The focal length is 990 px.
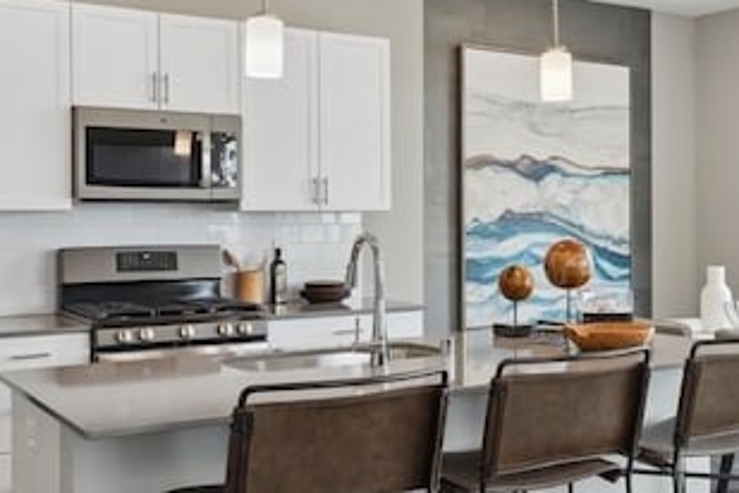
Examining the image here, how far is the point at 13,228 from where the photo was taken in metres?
4.53

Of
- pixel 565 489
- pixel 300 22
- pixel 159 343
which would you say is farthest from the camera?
pixel 300 22

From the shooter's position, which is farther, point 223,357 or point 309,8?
point 309,8

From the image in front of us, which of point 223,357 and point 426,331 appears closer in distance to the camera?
point 223,357

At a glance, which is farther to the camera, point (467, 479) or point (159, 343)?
point (159, 343)

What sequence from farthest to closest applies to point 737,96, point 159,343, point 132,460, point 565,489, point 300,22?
1. point 737,96
2. point 300,22
3. point 159,343
4. point 565,489
5. point 132,460

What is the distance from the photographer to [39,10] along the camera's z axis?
429 cm

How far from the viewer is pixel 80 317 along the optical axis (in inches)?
169

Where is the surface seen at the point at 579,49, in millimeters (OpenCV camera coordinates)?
(1345, -1261, 6181)

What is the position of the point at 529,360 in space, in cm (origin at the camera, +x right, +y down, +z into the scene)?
(38, 27, 232)

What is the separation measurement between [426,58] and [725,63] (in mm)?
2261

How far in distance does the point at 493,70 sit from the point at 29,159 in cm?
271

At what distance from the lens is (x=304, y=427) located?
2.04 metres

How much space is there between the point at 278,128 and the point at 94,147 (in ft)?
2.91

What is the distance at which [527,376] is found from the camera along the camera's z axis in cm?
229

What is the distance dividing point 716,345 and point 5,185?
117 inches

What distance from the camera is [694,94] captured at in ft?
22.0

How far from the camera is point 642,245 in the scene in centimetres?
646

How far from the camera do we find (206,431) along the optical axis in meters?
2.48

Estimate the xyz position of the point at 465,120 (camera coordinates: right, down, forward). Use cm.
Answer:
(56, -73, 570)

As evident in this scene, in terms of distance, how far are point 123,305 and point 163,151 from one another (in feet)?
2.31

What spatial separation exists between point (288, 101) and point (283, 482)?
3059mm

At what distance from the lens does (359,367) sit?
281 cm
